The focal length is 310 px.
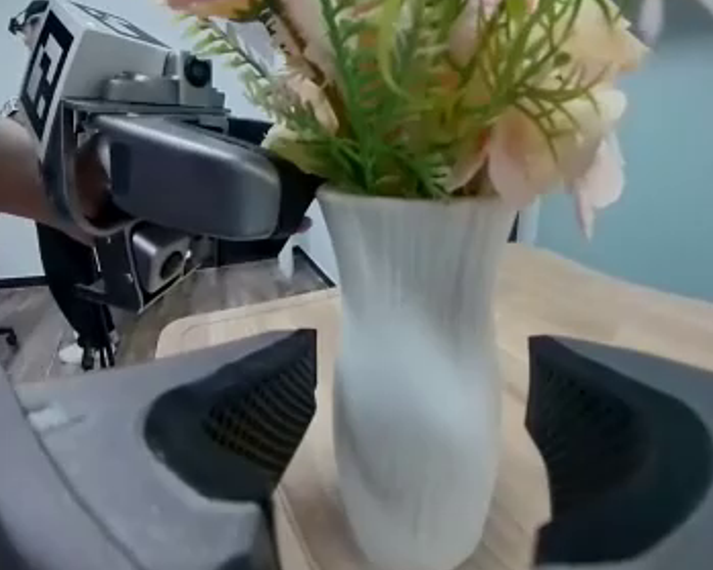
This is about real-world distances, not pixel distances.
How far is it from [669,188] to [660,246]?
0.565 ft

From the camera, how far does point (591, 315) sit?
427 millimetres

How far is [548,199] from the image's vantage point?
944 millimetres

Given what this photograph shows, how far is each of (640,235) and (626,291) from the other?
0.422 meters

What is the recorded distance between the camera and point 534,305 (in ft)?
1.582

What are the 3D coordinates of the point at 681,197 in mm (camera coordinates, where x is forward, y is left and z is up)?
(546, -878, 172)

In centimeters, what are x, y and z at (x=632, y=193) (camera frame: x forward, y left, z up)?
(67.3, -81.7, 22.1)

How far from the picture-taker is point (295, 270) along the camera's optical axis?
8.827 feet

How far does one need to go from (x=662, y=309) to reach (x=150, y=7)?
3254mm

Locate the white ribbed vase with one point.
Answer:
[415,387]

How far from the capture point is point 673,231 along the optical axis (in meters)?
0.600

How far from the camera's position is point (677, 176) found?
1.759ft

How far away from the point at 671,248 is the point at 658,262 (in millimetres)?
59

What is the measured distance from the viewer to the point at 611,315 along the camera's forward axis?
0.418 m

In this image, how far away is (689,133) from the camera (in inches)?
18.22
